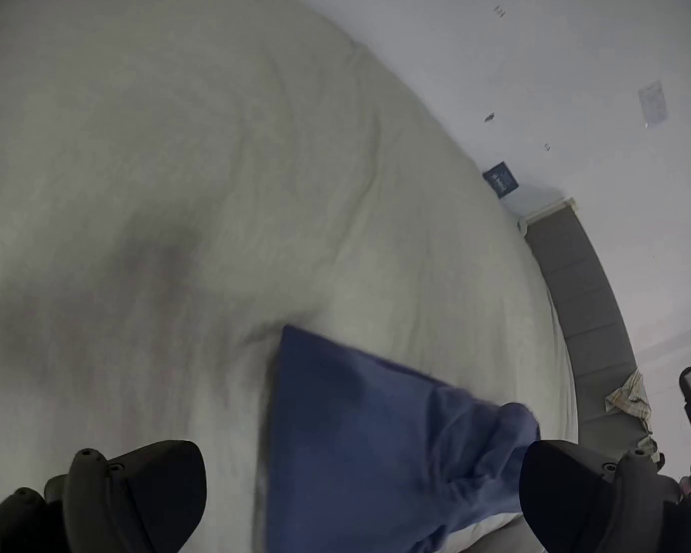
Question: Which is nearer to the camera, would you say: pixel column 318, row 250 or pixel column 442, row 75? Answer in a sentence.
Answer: Of pixel column 442, row 75 and pixel column 318, row 250, the one nearer the lens is pixel column 318, row 250.

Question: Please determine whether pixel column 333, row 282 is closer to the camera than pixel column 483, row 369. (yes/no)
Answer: yes

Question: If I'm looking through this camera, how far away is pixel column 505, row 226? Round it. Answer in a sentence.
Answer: The camera is separated from pixel column 505, row 226 by 0.89 meters.

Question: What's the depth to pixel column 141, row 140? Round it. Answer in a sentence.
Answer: Looking through the camera, pixel column 141, row 140 is about 0.15 meters away.

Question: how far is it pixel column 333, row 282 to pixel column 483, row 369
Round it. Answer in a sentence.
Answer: A string stretched from pixel column 333, row 282 to pixel column 483, row 369 would measure 0.29 meters.

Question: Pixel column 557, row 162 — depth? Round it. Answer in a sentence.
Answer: From the lens, pixel column 557, row 162 is about 1.00 meters away.

